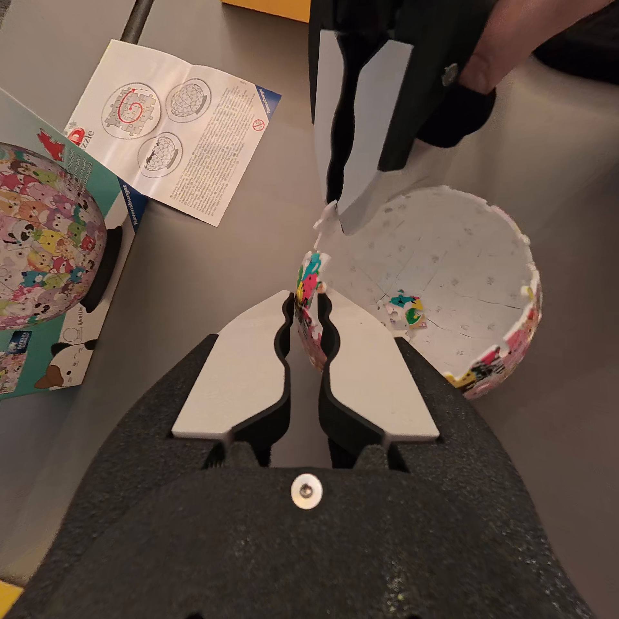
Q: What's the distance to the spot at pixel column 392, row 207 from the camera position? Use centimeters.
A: approximately 15.9 centimeters
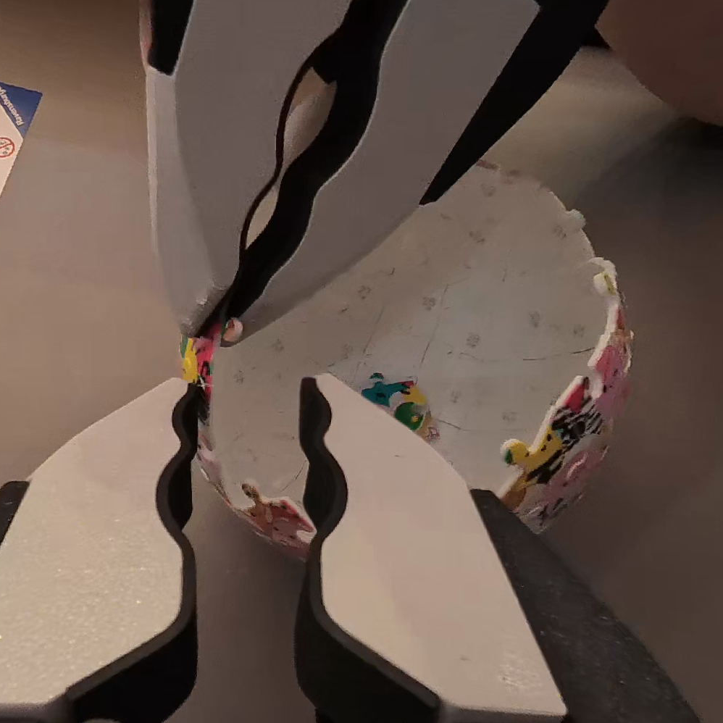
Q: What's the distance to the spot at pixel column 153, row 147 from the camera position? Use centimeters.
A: approximately 11.1 centimeters
